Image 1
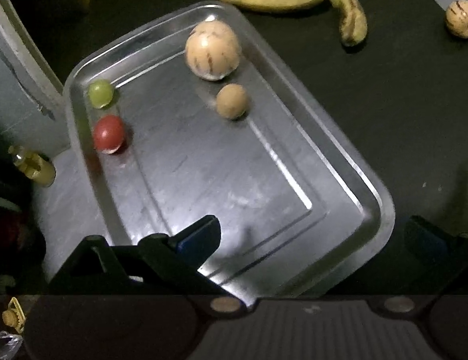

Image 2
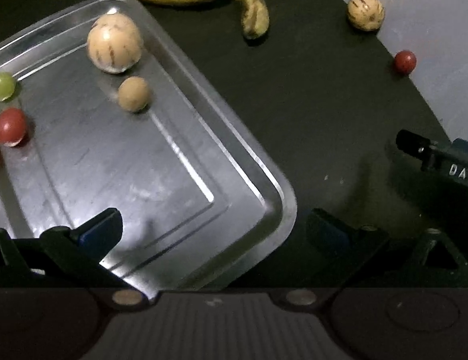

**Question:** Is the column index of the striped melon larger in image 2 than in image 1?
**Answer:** No.

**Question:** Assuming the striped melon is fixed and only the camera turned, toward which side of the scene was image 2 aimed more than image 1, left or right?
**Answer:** Right.

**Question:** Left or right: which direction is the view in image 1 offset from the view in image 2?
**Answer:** Left.

